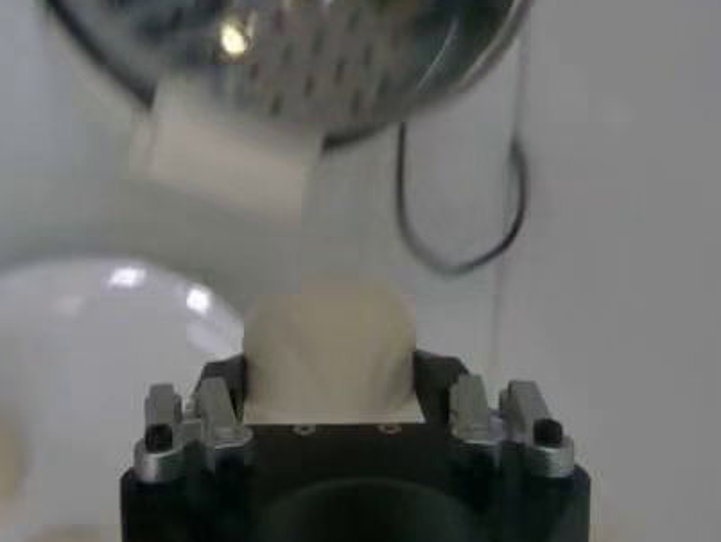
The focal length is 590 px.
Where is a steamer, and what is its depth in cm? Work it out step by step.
Position in the image: (268, 2)
Endpoints: (58, 18), (522, 18)
Span in the image = 522 - 58 = 464 px
Real span ≈ 25.1 cm
Depth = focal length · real span / span in the image = 590 · 25.1 / 464 = 31.9 cm
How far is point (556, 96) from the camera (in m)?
0.619
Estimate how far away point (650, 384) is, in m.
0.642
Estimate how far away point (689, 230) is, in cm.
67.7
